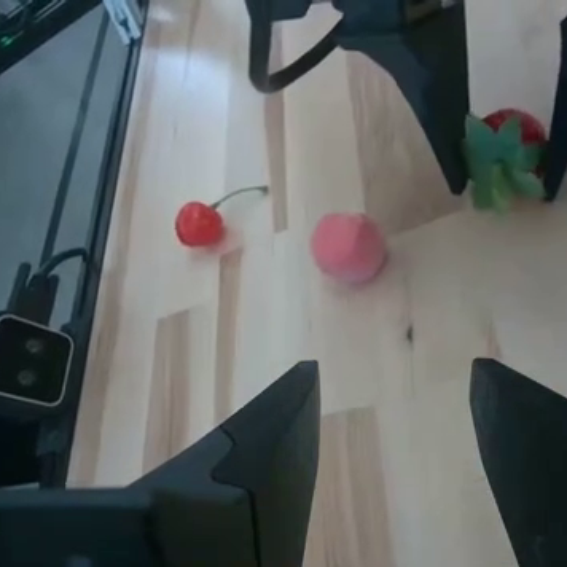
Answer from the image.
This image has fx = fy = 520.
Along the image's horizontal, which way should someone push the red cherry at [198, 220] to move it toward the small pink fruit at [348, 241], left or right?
Right
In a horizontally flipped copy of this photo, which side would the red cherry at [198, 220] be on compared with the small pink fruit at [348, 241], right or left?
Right
